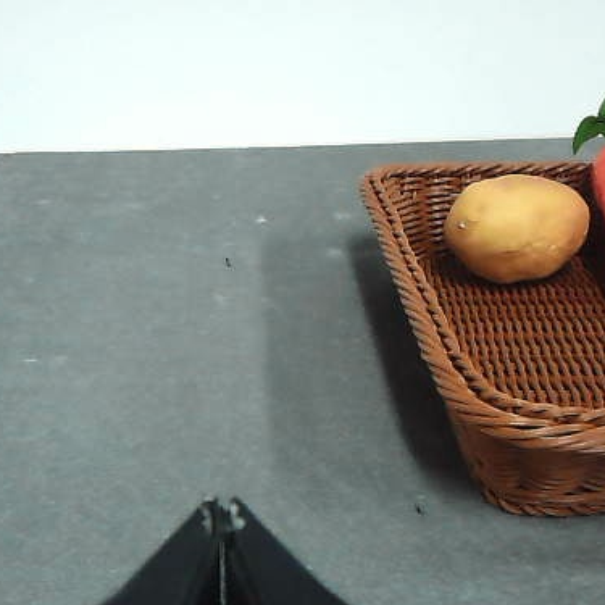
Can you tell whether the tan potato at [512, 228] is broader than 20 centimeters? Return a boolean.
false

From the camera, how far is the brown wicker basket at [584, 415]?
24.4 centimeters

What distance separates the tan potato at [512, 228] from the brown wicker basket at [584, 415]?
19.0 centimeters

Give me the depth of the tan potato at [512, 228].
40.5 centimeters

